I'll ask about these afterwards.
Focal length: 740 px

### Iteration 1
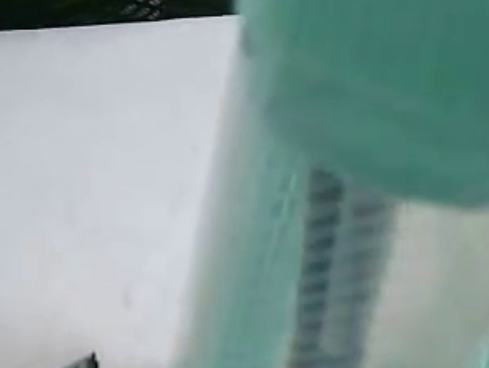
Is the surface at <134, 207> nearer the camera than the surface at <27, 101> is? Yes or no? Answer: yes
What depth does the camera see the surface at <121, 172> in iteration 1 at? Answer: 36.4 centimetres
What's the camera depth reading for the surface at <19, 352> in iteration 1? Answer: 27.7 centimetres

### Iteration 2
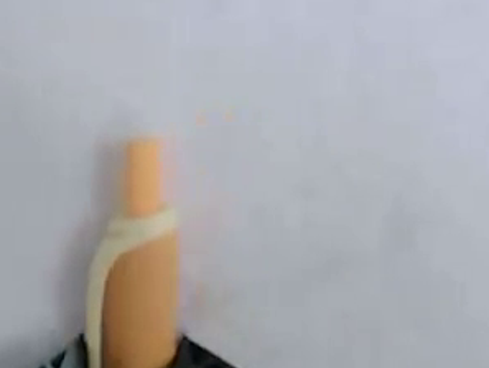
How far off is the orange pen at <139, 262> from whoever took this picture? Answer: 12.4 centimetres

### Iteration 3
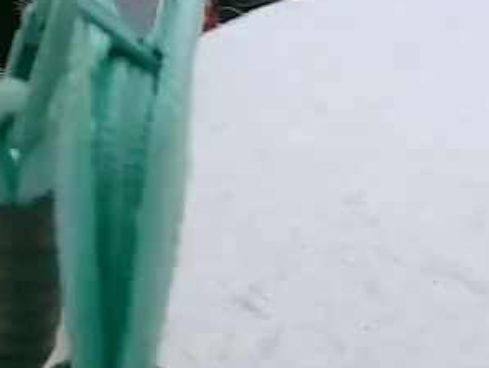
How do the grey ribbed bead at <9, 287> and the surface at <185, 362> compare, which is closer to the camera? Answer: the grey ribbed bead at <9, 287>
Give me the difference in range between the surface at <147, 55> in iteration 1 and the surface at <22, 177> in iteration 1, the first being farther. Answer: 9.1 centimetres
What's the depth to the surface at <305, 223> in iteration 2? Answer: 12.8 centimetres

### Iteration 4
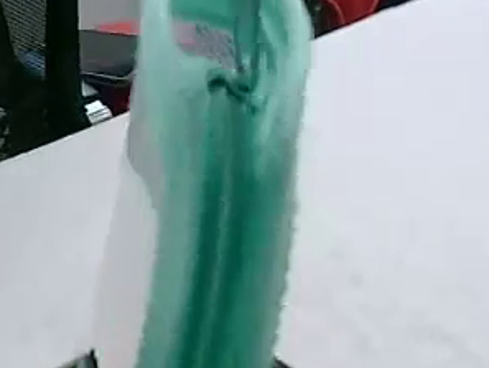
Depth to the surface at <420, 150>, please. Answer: 47.2 centimetres
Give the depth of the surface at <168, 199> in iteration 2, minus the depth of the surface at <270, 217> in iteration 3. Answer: -23.5 centimetres
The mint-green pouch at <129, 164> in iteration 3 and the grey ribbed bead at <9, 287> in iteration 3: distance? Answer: 4.0 centimetres
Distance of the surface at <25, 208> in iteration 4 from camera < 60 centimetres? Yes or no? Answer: yes
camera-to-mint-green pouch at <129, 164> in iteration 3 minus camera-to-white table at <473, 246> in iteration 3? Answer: -21.9 centimetres
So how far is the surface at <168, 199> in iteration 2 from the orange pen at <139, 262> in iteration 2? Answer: 1.2 centimetres
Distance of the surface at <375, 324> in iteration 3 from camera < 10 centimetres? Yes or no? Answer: no
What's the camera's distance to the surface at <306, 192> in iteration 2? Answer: 12.7 centimetres
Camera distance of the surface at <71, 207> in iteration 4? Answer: 47.8 centimetres
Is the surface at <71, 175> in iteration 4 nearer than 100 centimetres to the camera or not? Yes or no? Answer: yes
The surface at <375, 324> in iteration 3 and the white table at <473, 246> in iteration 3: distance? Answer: 5.8 centimetres
